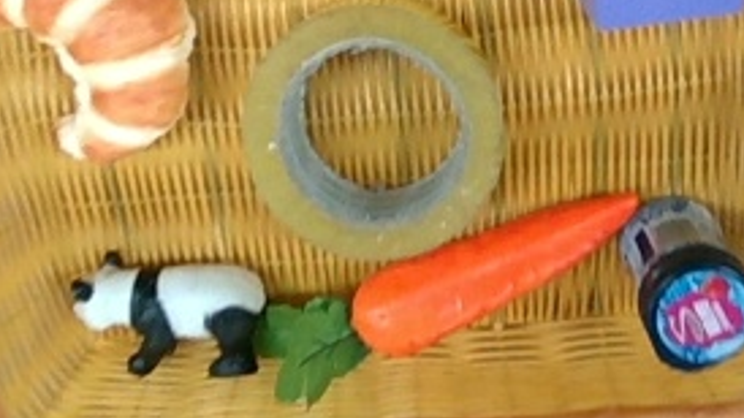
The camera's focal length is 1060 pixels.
### If the image were flipped left-to-right, on which side of the tape would the croissant be, left or right?
right

### Suppose a caption reads 'the croissant appears on the right side of the tape'. Is the caption correct?
no

